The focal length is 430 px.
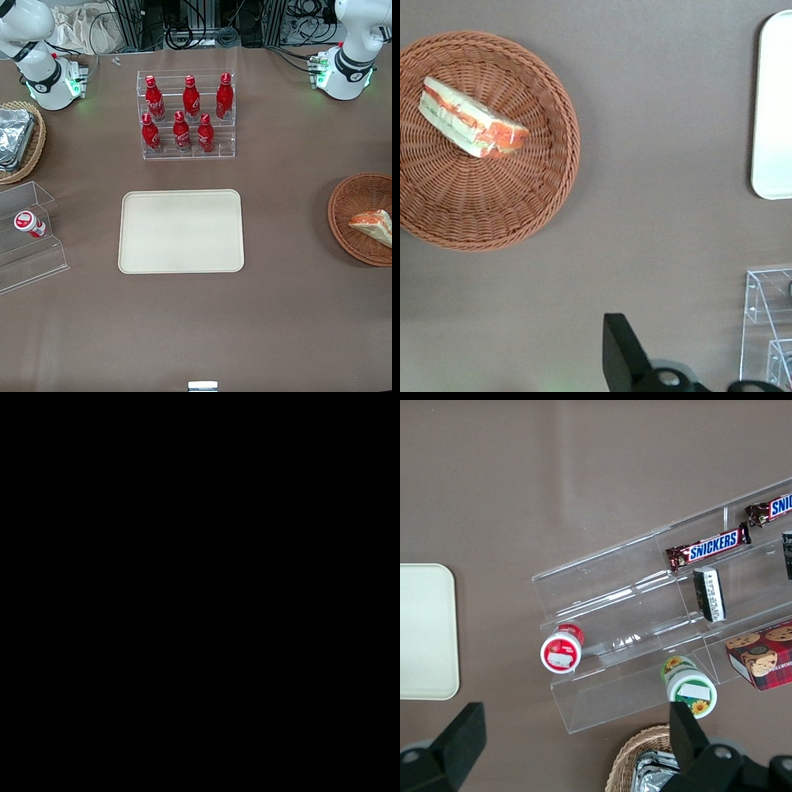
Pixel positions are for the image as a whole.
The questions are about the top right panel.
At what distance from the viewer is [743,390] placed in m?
0.108

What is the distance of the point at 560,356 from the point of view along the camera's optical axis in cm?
72.1

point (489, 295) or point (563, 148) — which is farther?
point (489, 295)

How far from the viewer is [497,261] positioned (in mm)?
655

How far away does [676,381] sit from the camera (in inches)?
4.30

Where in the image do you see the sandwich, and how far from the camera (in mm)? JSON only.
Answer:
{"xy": [471, 120], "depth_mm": 493}

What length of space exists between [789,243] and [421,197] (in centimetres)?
56.0

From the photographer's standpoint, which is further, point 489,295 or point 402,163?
point 489,295

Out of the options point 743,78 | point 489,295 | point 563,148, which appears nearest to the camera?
point 563,148

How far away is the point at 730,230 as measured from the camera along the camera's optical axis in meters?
0.689

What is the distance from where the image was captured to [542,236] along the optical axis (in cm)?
65.2

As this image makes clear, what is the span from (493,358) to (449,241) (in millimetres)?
237

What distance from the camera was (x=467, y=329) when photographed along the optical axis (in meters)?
0.684

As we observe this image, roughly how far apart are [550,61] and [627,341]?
0.506m

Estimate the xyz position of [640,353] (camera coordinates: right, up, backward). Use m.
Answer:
(0.012, -0.044, -0.124)

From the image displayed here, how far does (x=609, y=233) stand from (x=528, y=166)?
16.4cm

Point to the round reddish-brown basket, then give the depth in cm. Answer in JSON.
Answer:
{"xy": [403, 190], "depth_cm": 58.1}

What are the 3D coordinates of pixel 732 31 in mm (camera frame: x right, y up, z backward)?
(183, 223, -599)

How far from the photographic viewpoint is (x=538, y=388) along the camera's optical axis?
0.734 metres
